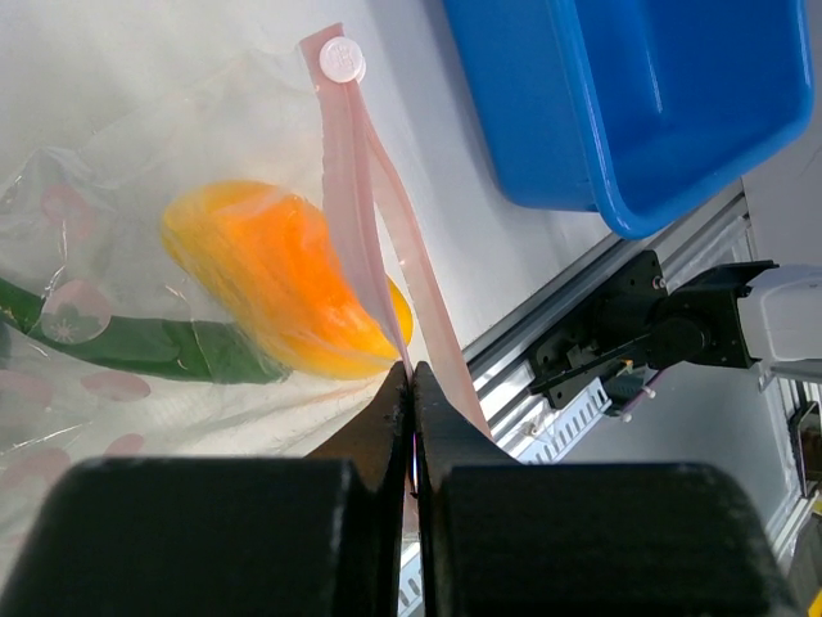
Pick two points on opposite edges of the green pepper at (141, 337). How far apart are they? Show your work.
True size ≈ 3.1 cm
Edge pixels: (135, 372), (145, 319)
Size in the image = sqrt((145 - 135)^2 + (372 - 319)^2) = 54 px
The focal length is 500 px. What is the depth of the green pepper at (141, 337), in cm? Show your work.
Depth = focal length * true size / size in the image = 500 * 3.1 / 54 = 28.7 cm
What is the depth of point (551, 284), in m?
0.46
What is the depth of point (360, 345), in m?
0.22
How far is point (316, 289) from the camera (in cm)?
21.8
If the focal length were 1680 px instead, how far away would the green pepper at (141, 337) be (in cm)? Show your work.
Depth = focal length * true size / size in the image = 1680 * 3.1 / 54 = 96.4 cm
